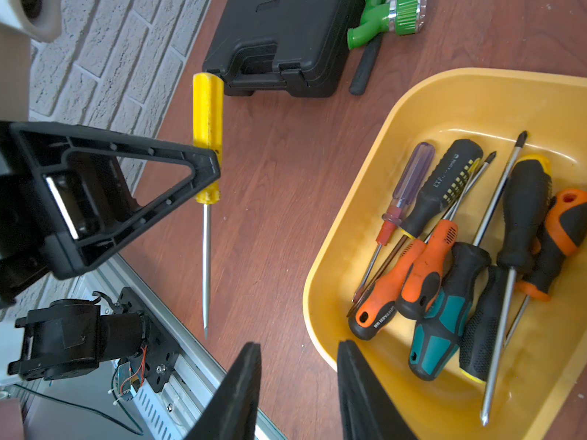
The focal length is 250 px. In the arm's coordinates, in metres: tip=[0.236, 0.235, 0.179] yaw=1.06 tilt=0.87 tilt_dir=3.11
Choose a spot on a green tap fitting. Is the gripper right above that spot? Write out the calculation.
Green tap fitting: pixel (399, 15)
Going straight down, the gripper lands at: (383, 322)
Gap right in the picture ≈ 0.046 m
Gap up in the picture ≈ 0.299 m
Picture right, in the arm's axes = (cos(yaw), sin(yaw)) = (cos(1.06), sin(1.06)) = (0.489, 0.872)
Picture up, in the arm's axes = (-sin(yaw), cos(yaw)) = (-0.872, 0.489)
Move = gap right × picture right + gap up × picture up = 0.046 × (0.489, 0.872) + 0.299 × (-0.872, 0.489) = (-0.238, 0.186) m
New position = tip + move = (0.236, 0.235) + (-0.238, 0.186) = (-0.002, 0.421) m
Distance to move = √((-0.238)² + 0.186²) = 0.302 m
Lined up (within 0.02 m)? 0.302 ≥ 0.02, so no
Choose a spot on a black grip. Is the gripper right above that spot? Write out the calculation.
Black grip: pixel (438, 193)
Going straight down, the gripper lands at: (383, 322)
Gap right in the picture ≈ 0.057 m
Gap up in the picture ≈ 0.102 m
Picture right, in the arm's axes = (cos(yaw), sin(yaw)) = (cos(1.06), sin(1.06)) = (0.489, 0.872)
Picture up, in the arm's axes = (-sin(yaw), cos(yaw)) = (-0.872, 0.489)
Move = gap right × picture right + gap up × picture up = 0.057 × (0.489, 0.872) + 0.102 × (-0.872, 0.489) = (-0.061, 0.100) m
New position = tip + move = (0.236, 0.235) + (-0.061, 0.100) = (0.175, 0.335) m
Distance to move = √((-0.061)² + 0.100²) = 0.117 m
Lined up (within 0.02 m)? 0.117 ≥ 0.02, so no
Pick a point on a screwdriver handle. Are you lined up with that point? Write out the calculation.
Screwdriver handle: pixel (441, 326)
Going straight down, the gripper lands at: (383, 322)
Gap right in the picture ≈ 0.046 m
Gap up in the picture ≈ 0.000 m
Picture right, in the arm's axes = (cos(yaw), sin(yaw)) = (cos(1.06), sin(1.06)) = (0.489, 0.872)
Picture up, in the arm's axes = (-sin(yaw), cos(yaw)) = (-0.872, 0.489)
Move = gap right × picture right + gap up × picture up = 0.046 × (0.489, 0.872) + 0.000 × (-0.872, 0.489) = (0.022, 0.040) m
New position = tip + move = (0.236, 0.235) + (0.022, 0.040) = (0.258, 0.275) m
Distance to move = √(0.022² + 0.040²) = 0.046 m
Lined up (within 0.02 m)? 0.046 ≥ 0.02, so no
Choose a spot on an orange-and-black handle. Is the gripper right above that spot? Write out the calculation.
Orange-and-black handle: pixel (563, 231)
Going straight down, the gripper lands at: (383, 322)
Gap right in the picture ≈ 0.130 m
Gap up in the picture ≈ 0.063 m
Picture right, in the arm's axes = (cos(yaw), sin(yaw)) = (cos(1.06), sin(1.06)) = (0.489, 0.872)
Picture up, in the arm's axes = (-sin(yaw), cos(yaw)) = (-0.872, 0.489)
Move = gap right × picture right + gap up × picture up = 0.130 × (0.489, 0.872) + 0.063 × (-0.872, 0.489) = (0.009, 0.144) m
New position = tip + move = (0.236, 0.235) + (0.009, 0.144) = (0.245, 0.379) m
Distance to move = √(0.009² + 0.144²) = 0.144 m
Lined up (within 0.02 m)? 0.144 ≥ 0.02, so no
